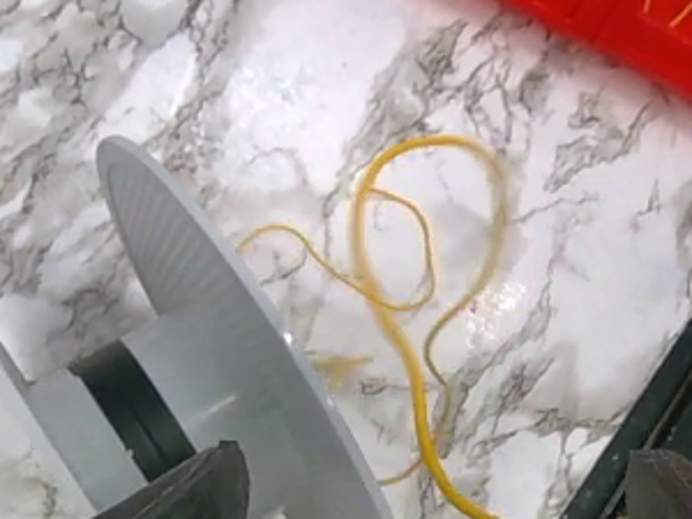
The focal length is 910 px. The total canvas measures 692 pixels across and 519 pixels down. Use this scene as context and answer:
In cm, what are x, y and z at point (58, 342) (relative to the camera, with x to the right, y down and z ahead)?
(-12.4, 3.8, 41.5)

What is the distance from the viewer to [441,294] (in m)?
0.47

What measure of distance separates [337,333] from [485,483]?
0.11 meters

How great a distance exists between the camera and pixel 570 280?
0.49 meters

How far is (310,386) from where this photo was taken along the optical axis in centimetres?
23.6

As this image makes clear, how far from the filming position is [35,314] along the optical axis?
41.5 cm

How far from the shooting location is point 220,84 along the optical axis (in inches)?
17.99

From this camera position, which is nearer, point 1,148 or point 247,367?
point 247,367

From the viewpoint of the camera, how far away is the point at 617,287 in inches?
19.47

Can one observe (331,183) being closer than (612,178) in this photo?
Yes

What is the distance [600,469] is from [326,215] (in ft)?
0.66

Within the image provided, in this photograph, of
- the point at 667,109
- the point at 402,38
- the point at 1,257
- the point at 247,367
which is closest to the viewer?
the point at 247,367

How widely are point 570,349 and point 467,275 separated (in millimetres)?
71

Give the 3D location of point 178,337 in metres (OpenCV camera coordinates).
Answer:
(-0.053, 0.026, 0.304)

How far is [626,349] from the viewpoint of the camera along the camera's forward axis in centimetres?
48.8

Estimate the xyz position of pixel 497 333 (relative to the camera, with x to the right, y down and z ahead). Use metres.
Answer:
(0.080, 0.039, 0.470)

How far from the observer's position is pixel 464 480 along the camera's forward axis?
17.71 inches

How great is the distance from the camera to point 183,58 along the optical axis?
0.46 m

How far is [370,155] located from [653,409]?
21.0cm

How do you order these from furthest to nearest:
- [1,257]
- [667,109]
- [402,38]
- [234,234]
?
[667,109] → [402,38] → [234,234] → [1,257]

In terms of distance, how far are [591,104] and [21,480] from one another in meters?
0.35

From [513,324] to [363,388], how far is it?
8.9 centimetres

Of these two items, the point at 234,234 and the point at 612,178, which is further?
the point at 612,178
